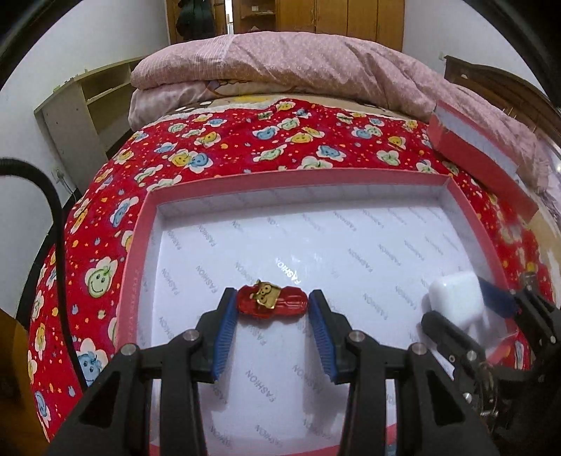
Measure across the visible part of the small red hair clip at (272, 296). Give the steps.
Physical span: about 2.0 cm
Endpoints: (272, 283), (272, 318)
Span in pixels = 318 - 283 = 35 px
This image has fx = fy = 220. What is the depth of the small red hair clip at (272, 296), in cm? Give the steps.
Distance = focal length * physical span / span in pixels = 220 * 2.0 / 35 = 12.6 cm
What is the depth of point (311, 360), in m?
0.11
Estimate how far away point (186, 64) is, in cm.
40.0
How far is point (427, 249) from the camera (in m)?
0.15
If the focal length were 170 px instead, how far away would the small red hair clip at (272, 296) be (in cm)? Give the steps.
Distance = focal length * physical span / span in pixels = 170 * 2.0 / 35 = 9.7 cm
